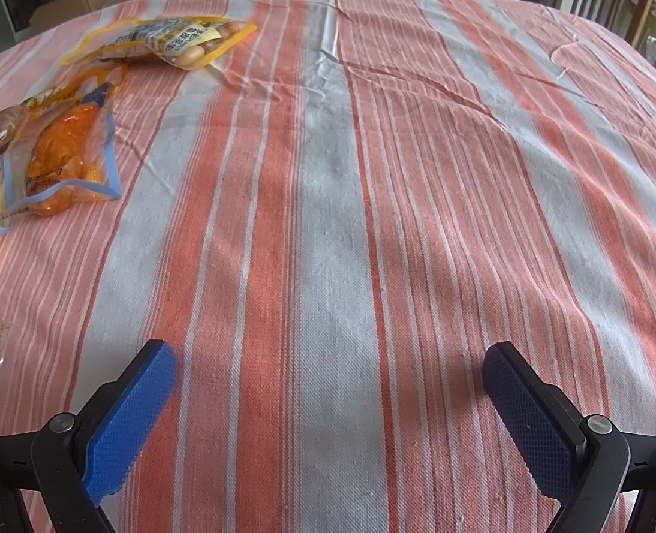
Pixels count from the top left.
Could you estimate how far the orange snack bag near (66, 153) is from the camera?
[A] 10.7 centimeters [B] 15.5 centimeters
[B]
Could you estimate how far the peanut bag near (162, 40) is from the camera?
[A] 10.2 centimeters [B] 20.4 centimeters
[B]
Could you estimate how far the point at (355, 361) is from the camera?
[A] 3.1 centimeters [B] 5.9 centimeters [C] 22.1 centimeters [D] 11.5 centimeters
[D]
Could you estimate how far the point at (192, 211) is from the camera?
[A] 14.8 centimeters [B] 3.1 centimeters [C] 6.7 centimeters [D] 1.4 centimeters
[A]
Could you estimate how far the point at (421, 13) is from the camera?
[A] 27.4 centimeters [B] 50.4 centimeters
[A]
